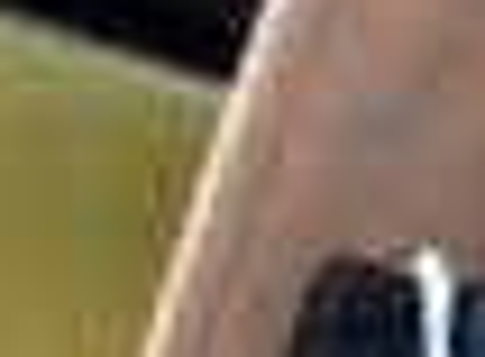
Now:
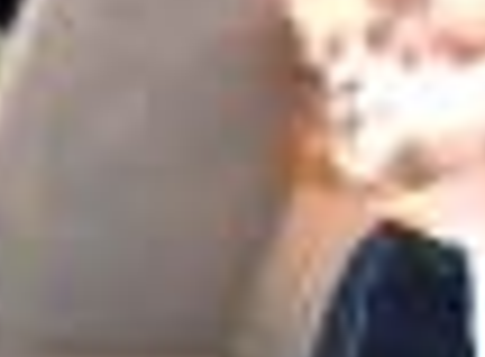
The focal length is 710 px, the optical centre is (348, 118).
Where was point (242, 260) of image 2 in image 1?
out of view
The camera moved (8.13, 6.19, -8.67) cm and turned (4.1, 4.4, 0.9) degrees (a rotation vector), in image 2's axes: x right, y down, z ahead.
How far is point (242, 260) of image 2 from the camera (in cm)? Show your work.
Match in image 1: out of view, so can't triangulate
Estimated depth ~ 33.2 cm
